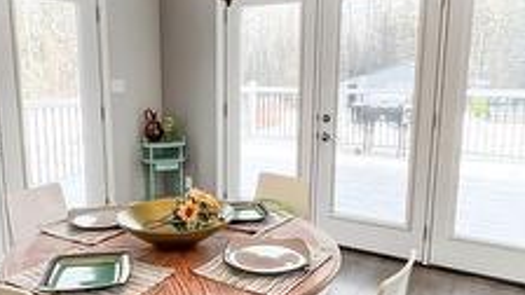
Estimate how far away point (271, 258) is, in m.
1.600
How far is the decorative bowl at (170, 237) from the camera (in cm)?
165.8
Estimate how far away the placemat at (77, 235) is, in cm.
189.0
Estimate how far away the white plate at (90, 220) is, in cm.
201.4
